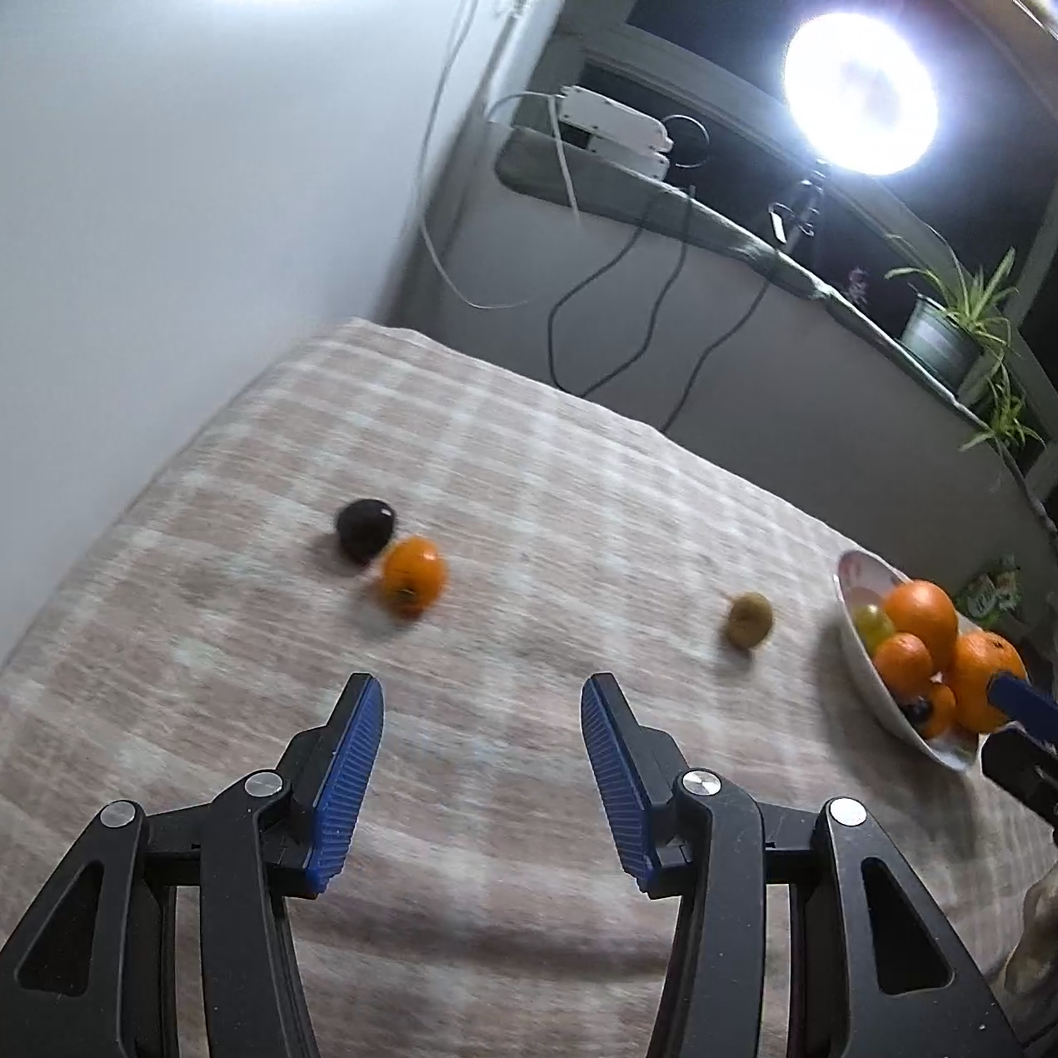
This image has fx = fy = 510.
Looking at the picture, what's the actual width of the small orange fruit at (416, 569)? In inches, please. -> 1.0
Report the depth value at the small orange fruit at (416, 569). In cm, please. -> 17.8
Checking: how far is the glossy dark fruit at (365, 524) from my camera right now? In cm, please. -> 18.7
